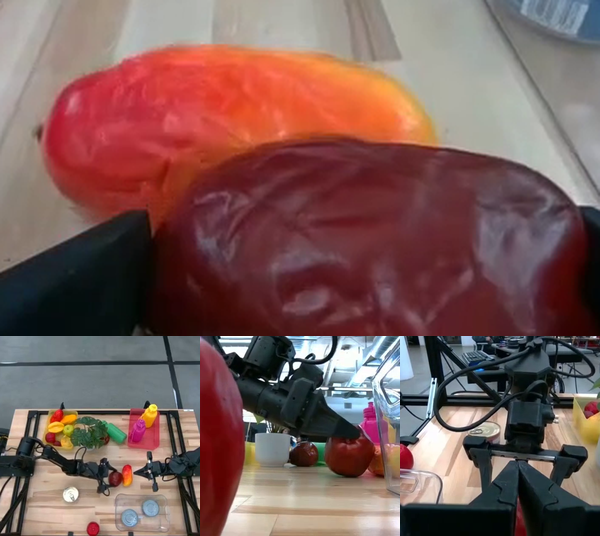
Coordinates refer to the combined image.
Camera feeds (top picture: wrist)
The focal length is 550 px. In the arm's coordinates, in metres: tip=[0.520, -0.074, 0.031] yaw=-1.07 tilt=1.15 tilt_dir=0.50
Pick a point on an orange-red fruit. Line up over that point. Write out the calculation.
Orange-red fruit: at (225, 118)
Where the gripper would land: (363, 233)
Gap right in the image ~ -0.034 m
Gap up in the image ~ 0.042 m
Image right, in the arm's axes = (cos(yaw), sin(yaw)) = (cos(-1.07), sin(-1.07)) = (0.480, -0.877)
Image up, in the arm's axes = (-sin(yaw), cos(yaw)) = (0.877, 0.480)
Move = gap right * image right + gap up * image up = -0.034 * (0.480, -0.877) + 0.042 * (0.877, 0.480) = (0.021, 0.050) m
Goal = tip + move = (0.520, -0.074) + (0.021, 0.050) = (0.541, -0.024) m
Length of the move = sqrt(0.021**2 + 0.050**2) = 0.054 m
Lined up before moving (within 0.02 m)? 0.054 >= 0.02, so no
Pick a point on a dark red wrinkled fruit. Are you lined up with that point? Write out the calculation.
Dark red wrinkled fruit: at (379, 277)
Where the gripper would land: (363, 233)
Gap right in the image ~ 0.000 m
Gap up in the image ~ -0.023 m
Image right, in the arm's axes = (cos(yaw), sin(yaw)) = (cos(-1.07), sin(-1.07)) = (0.480, -0.877)
Image up, in the arm's axes = (-sin(yaw), cos(yaw)) = (0.877, 0.480)
Move = gap right * image right + gap up * image up = 0.000 * (0.480, -0.877) + (-0.023) * (0.877, 0.480) = (-0.020, -0.011) m
Goal = tip + move = (0.520, -0.074) + (-0.020, -0.011) = (0.500, -0.085) m
Length of the move = sqrt((-0.020)**2 + (-0.011)**2) = 0.023 m
Lined up (within 0.02 m)? 0.023 >= 0.02, so no
